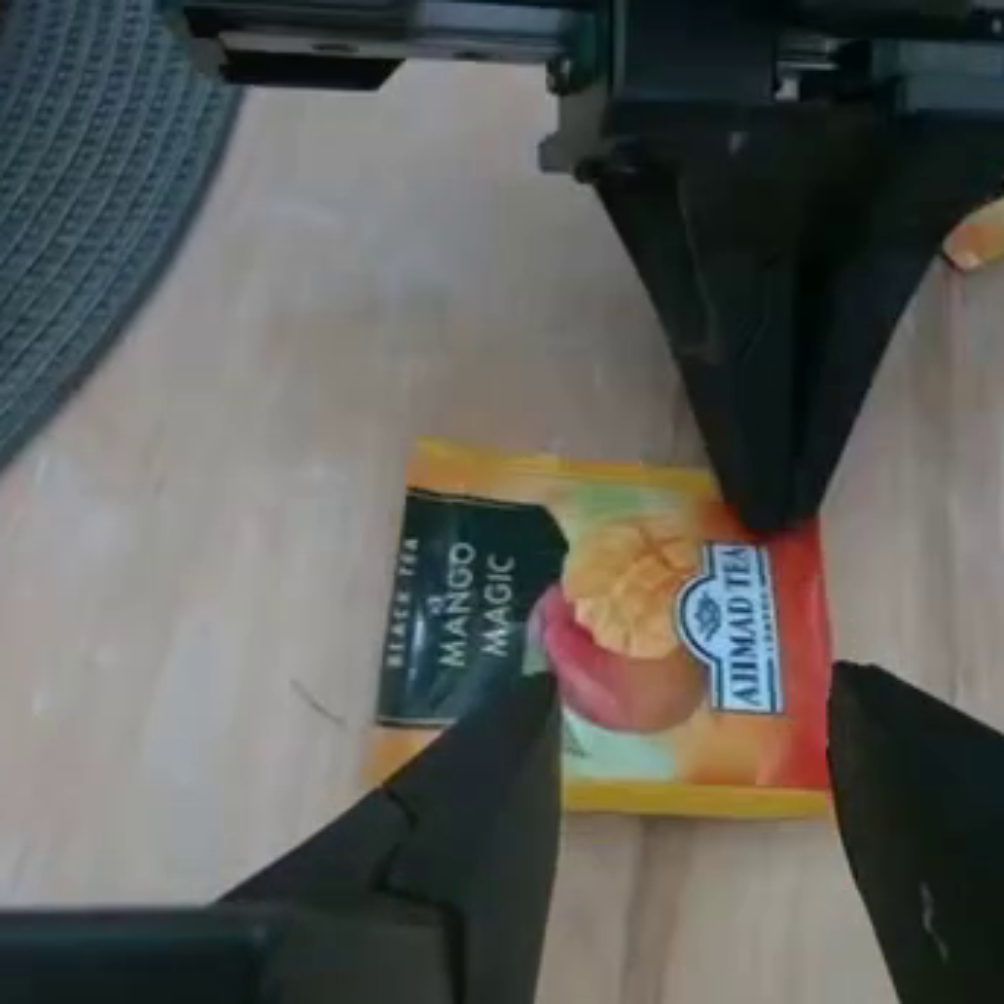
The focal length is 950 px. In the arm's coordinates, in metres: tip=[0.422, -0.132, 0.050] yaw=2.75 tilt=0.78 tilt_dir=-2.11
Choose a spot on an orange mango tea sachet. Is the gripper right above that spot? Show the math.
Orange mango tea sachet: at (538, 649)
Going straight down, the gripper lands at: (626, 760)
Offset right in the picture ≈ -0.014 m
Offset up in the picture ≈ 0.018 m
Picture right, in the arm's axes = (cos(yaw), sin(yaw)) = (cos(2.75), sin(2.75)) = (-0.924, 0.382)
Picture up, in the arm's axes = (-sin(yaw), cos(yaw)) = (-0.382, -0.924)
Move = offset right × picture right + offset up × picture up = -0.014 × (-0.924, 0.382) + 0.018 × (-0.382, -0.924) = (0.006, -0.022) m
New position = tip + move = (0.422, -0.132) + (0.006, -0.022) = (0.428, -0.154) m
Distance to move = √(0.006² + (-0.022)²) = 0.023 m
Lined up (within 0.02 m)? 0.023 ≥ 0.02, so no
